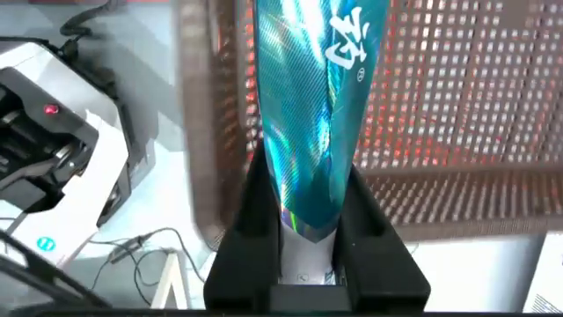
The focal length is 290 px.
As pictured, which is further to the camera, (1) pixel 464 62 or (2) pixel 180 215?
(2) pixel 180 215

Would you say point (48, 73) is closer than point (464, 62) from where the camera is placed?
No

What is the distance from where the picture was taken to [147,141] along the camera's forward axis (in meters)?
1.053

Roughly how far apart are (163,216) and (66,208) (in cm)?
37.6

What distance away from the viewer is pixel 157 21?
3.039 feet

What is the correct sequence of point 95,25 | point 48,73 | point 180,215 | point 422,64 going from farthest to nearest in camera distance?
1. point 180,215
2. point 95,25
3. point 48,73
4. point 422,64

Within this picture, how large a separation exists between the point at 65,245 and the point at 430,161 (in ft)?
3.373

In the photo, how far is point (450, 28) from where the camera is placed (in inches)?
9.94

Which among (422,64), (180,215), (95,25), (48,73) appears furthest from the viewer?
(180,215)

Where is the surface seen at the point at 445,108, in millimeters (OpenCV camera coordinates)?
(159, -48, 276)

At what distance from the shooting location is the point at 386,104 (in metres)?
0.268

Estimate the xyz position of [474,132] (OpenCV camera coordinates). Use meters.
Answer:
(0.195, -0.026, 0.288)

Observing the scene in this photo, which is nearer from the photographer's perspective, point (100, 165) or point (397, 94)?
point (397, 94)

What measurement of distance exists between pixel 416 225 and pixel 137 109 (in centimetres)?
101.5

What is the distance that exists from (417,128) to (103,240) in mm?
1294

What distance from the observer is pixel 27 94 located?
737 mm

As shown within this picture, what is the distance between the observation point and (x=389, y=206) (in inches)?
9.73

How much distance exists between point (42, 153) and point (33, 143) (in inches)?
1.40

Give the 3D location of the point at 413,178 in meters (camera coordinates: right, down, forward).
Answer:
(0.131, 0.020, 0.282)

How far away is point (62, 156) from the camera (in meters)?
0.837

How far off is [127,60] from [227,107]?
2.996 ft

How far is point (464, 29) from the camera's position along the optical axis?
0.834ft

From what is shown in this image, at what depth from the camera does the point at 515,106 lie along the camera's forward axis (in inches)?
11.17
